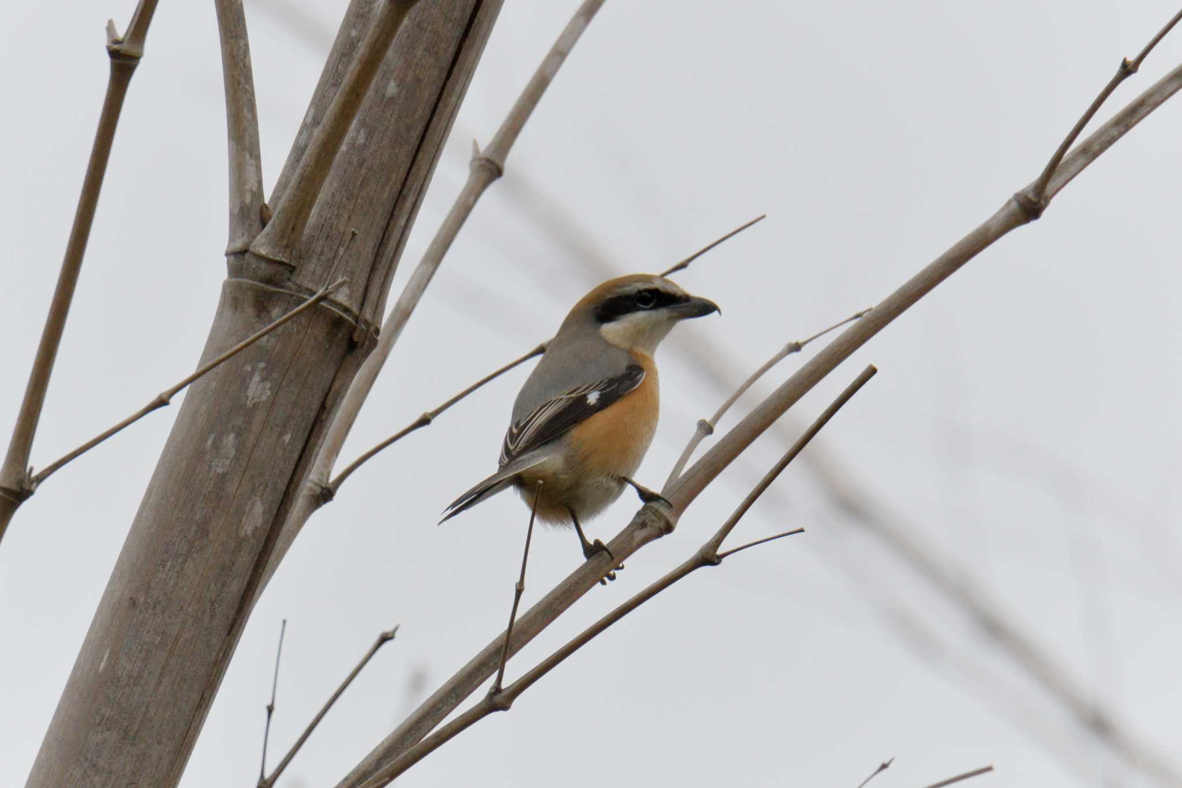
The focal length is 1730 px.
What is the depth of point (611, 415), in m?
0.85
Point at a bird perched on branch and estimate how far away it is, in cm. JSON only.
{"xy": [588, 404], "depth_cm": 85.1}
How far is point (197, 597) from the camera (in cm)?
48.4
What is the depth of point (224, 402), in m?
0.49
